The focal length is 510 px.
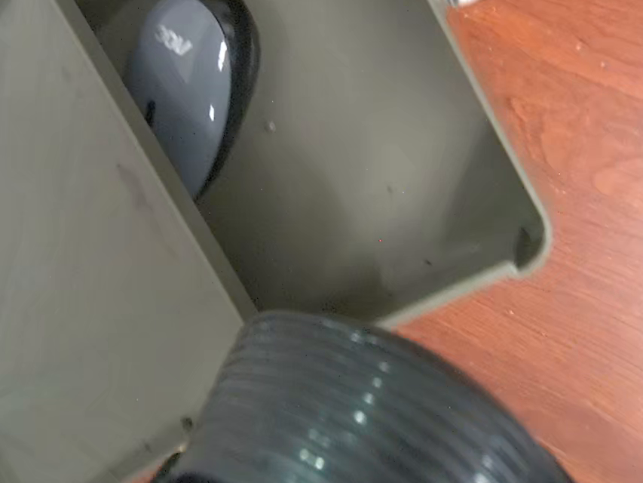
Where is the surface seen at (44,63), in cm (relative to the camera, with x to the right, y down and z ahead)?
(-11.7, -7.2, 21.9)

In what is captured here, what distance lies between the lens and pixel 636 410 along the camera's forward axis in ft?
1.129

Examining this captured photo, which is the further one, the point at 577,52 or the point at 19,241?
the point at 577,52

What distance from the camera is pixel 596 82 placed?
0.306 meters

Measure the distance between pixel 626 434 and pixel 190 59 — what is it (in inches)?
14.10

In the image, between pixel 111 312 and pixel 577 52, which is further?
pixel 577 52

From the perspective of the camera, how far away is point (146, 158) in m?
0.203

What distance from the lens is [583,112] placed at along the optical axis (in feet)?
1.030

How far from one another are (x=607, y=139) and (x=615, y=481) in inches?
8.84

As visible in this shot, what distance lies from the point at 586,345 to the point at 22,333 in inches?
13.30

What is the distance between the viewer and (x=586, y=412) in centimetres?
36.0

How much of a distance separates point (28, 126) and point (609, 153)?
12.87 inches

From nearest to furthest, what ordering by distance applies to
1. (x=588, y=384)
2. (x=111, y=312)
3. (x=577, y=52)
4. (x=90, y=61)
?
(x=90, y=61), (x=111, y=312), (x=577, y=52), (x=588, y=384)

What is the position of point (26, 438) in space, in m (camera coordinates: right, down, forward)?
(-0.143, 0.087, 0.273)

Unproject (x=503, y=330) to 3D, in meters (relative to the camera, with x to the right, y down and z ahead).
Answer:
(0.135, 0.060, 0.373)

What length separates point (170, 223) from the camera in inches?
8.05

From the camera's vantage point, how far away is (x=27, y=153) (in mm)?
234

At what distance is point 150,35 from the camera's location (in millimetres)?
235

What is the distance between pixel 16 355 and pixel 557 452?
35.0cm

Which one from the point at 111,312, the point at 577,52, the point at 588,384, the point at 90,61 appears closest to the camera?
the point at 90,61

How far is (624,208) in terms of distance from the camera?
1.040ft

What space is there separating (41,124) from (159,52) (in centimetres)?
5.7

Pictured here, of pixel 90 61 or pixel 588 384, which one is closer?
pixel 90 61
